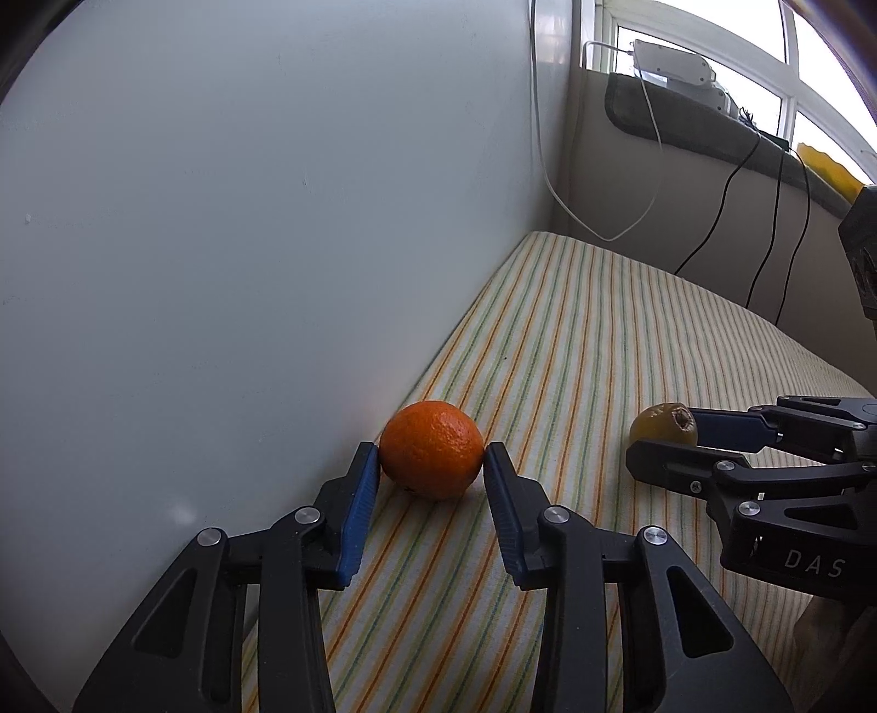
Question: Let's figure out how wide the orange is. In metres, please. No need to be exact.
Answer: 0.04m.

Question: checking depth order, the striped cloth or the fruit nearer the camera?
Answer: The fruit.

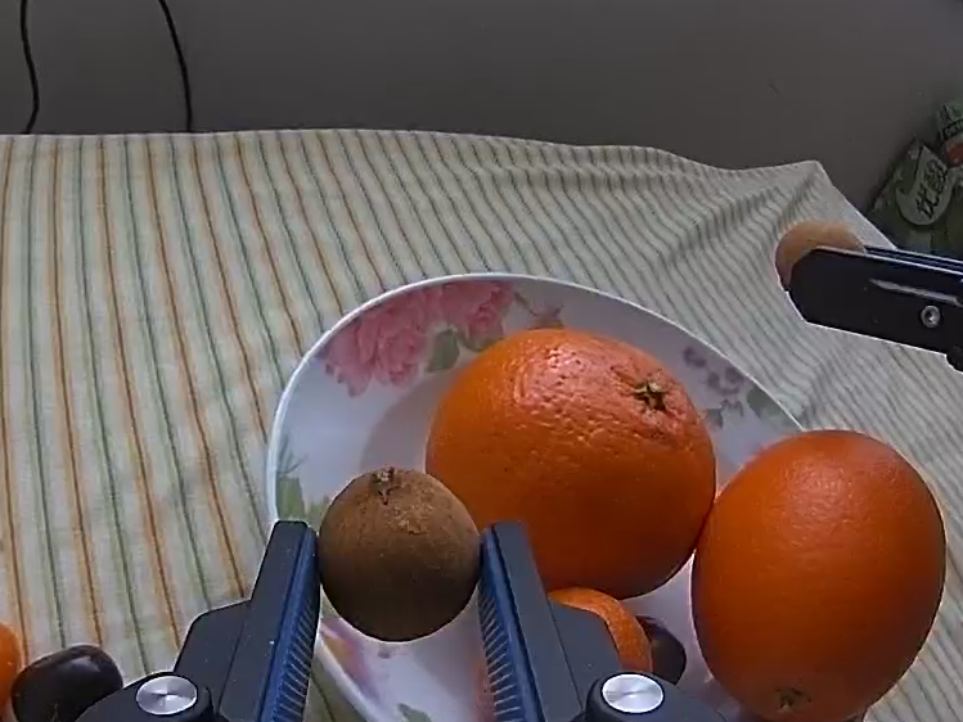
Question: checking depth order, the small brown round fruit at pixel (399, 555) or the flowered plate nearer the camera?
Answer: The small brown round fruit.

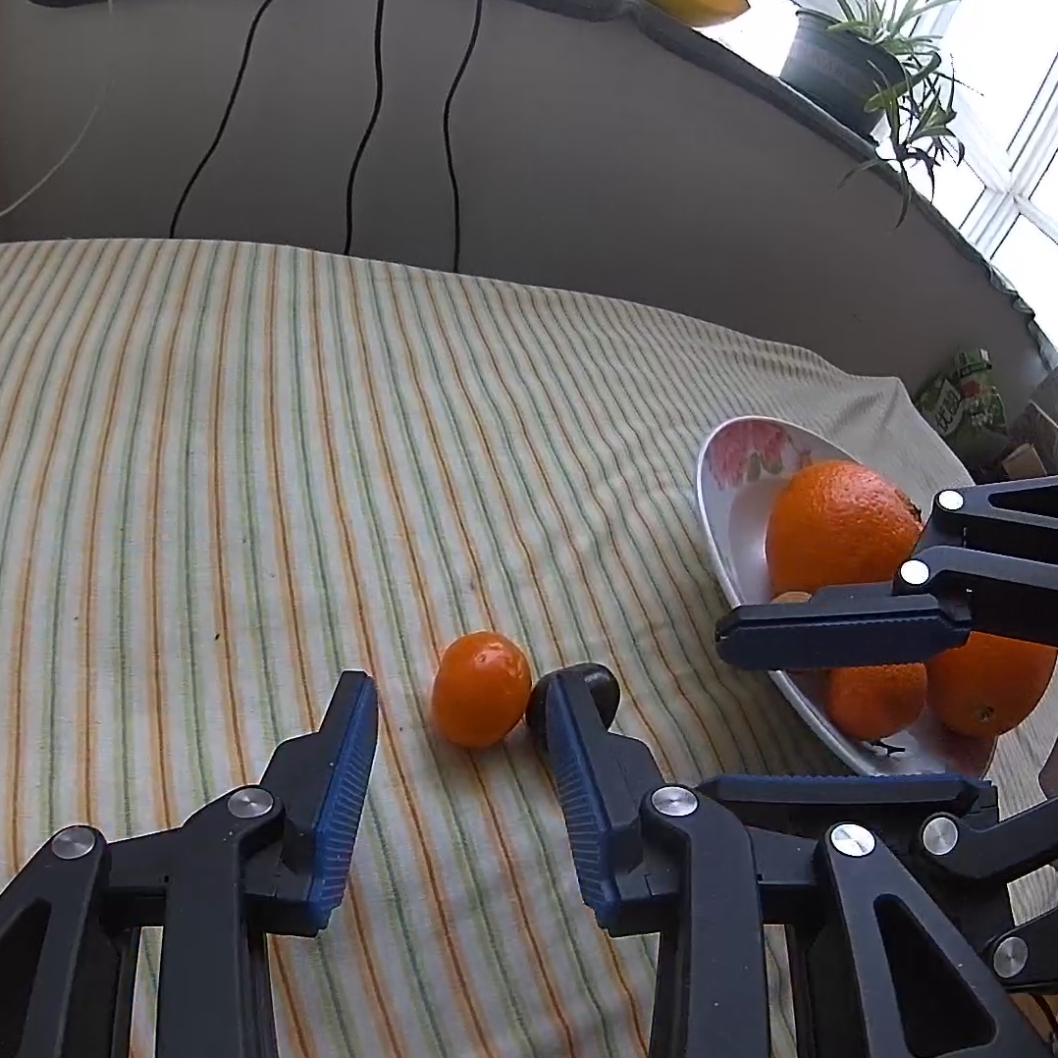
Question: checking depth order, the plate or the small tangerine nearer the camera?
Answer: The small tangerine.

